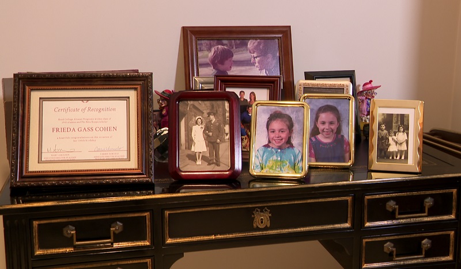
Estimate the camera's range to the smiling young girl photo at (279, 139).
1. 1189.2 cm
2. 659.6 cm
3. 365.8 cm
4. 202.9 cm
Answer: 4
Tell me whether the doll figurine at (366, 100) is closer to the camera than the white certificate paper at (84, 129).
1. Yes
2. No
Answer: 2
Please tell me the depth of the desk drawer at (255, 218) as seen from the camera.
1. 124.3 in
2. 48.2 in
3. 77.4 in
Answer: 3
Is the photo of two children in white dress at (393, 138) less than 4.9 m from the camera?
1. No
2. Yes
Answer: 2
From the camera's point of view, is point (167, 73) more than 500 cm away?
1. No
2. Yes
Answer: 1
